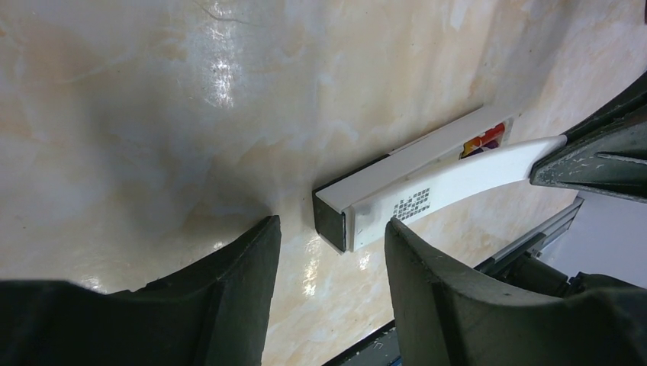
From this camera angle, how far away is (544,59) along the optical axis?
26.3 centimetres

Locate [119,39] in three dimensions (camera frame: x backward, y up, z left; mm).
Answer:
(-87, 39, 56)

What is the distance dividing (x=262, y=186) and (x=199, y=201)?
27 mm

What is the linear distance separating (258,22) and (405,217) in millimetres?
112

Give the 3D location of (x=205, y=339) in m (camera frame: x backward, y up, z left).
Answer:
(-0.064, -0.031, 0.024)

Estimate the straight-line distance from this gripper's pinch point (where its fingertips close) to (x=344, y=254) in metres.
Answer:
0.059

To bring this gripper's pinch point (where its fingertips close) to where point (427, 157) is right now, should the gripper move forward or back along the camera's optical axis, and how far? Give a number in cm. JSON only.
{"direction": "forward", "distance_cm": 2.7}

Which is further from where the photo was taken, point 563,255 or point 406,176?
point 563,255

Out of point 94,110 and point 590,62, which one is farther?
point 590,62

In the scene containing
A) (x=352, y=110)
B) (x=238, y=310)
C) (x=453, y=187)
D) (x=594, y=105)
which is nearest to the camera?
(x=238, y=310)

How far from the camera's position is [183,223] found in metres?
0.123

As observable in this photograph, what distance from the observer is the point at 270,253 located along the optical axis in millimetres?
127

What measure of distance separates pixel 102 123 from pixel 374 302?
22.1 centimetres

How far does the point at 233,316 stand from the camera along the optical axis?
81 mm

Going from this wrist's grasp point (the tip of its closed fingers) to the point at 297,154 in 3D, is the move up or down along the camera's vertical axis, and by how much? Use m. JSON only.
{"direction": "up", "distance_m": 0.032}

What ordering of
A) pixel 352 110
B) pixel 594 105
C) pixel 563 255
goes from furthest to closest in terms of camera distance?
1. pixel 563 255
2. pixel 594 105
3. pixel 352 110

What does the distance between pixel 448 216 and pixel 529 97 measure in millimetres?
122

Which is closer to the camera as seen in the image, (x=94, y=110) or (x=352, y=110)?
(x=94, y=110)

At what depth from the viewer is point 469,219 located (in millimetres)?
309

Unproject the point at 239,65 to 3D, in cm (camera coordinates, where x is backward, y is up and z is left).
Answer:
(-11.1, 4.0, 3.0)

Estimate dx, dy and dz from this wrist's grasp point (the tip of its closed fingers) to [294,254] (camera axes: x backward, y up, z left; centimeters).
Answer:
(-2.3, -1.8, 1.8)

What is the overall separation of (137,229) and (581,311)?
0.121 metres

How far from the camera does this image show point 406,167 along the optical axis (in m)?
0.170

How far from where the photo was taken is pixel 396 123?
0.583 feet

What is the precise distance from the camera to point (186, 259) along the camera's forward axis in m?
0.131

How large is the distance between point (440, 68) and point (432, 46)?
1.6 centimetres

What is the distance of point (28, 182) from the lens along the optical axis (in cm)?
8.8
